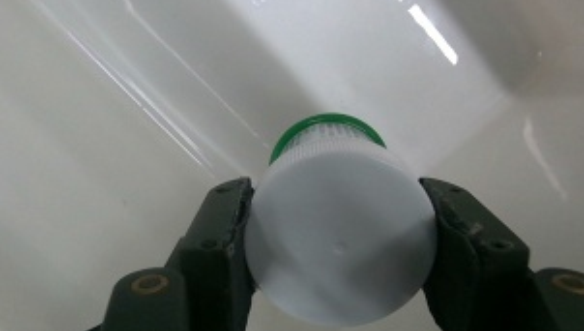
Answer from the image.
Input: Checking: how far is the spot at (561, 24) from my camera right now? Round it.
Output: Approx. 16 centimetres.
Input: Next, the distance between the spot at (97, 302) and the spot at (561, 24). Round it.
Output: Approx. 19 centimetres.
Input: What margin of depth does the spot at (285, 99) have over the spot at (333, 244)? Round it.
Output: Approx. 12 centimetres.
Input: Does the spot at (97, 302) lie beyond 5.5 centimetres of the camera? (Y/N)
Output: Y.
